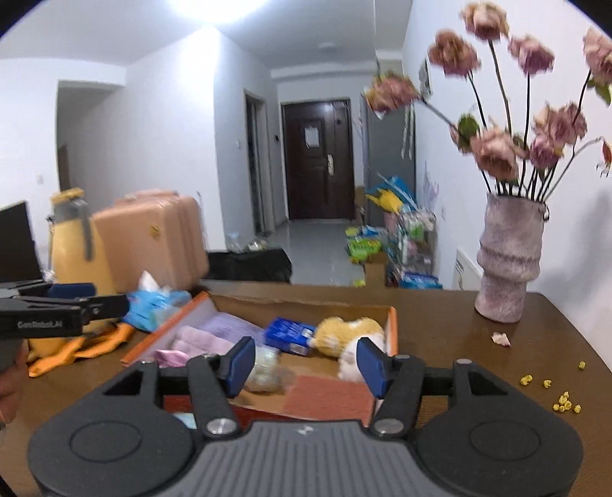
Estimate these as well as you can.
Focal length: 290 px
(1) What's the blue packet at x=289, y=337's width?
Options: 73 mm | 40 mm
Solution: 73 mm
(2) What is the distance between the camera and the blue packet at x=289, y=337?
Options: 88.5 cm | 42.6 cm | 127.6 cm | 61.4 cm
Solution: 42.6 cm
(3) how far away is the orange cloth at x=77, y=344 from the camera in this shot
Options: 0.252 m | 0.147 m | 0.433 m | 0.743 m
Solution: 0.433 m
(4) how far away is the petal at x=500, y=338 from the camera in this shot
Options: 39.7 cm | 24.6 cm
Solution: 39.7 cm
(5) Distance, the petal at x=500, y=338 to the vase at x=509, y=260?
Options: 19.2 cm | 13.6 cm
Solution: 13.6 cm
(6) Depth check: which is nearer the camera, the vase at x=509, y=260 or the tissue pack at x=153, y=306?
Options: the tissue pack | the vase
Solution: the vase
